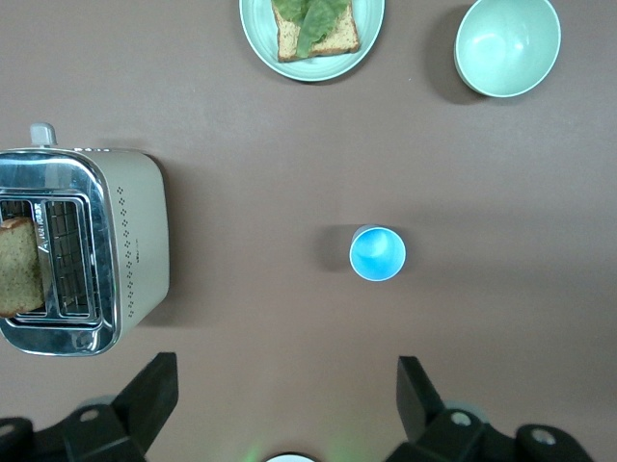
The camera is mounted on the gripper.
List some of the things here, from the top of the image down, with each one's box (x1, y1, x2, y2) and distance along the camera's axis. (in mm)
1. mint green plate: [239, 0, 385, 82]; 524 mm
2. mint green bowl: [454, 0, 561, 97]; 526 mm
3. green lettuce leaf: [296, 0, 350, 58]; 496 mm
4. bread slice: [272, 1, 361, 63]; 518 mm
5. silver toaster: [0, 123, 170, 356]; 418 mm
6. bread slice: [0, 218, 44, 318]; 423 mm
7. blue cup: [350, 225, 406, 282]; 594 mm

